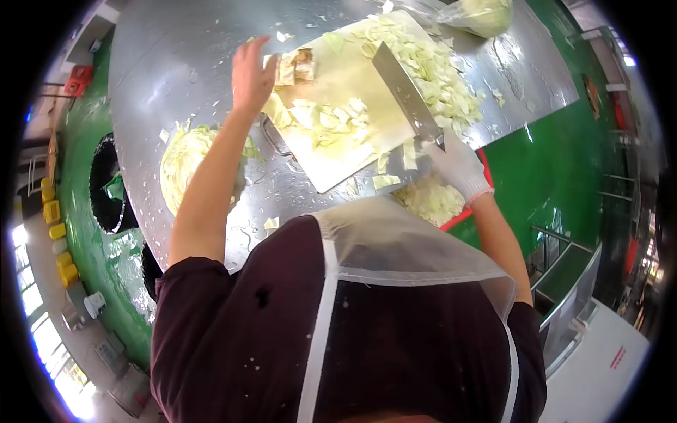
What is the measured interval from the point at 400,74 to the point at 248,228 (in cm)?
44.7

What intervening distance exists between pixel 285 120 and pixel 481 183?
1.226ft

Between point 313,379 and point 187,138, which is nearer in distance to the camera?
point 313,379

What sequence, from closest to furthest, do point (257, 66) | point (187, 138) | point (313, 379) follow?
point (313, 379)
point (257, 66)
point (187, 138)

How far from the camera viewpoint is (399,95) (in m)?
0.370

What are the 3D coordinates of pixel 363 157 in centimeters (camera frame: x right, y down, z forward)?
(3.8, -12.6, 41.8)

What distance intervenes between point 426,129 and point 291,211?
32.1 centimetres

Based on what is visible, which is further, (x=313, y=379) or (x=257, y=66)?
(x=257, y=66)

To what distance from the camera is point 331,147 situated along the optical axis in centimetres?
40.7

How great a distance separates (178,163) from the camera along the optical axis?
0.369m

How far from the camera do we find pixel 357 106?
0.381 metres

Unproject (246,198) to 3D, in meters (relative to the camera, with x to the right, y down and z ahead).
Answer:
(-0.215, -0.049, 0.442)

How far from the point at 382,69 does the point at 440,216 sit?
0.806m

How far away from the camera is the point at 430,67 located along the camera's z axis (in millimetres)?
355

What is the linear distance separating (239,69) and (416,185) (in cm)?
87.9

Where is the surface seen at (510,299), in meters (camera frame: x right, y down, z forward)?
(0.175, 0.083, 0.165)

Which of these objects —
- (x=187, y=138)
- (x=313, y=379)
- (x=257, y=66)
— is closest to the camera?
(x=313, y=379)

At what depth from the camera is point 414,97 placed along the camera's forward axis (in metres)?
0.331

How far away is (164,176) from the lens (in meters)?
0.369

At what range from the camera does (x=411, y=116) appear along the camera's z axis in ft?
1.252

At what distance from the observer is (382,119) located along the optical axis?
0.401 metres

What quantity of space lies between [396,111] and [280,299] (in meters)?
0.405

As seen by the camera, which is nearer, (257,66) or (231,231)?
(257,66)
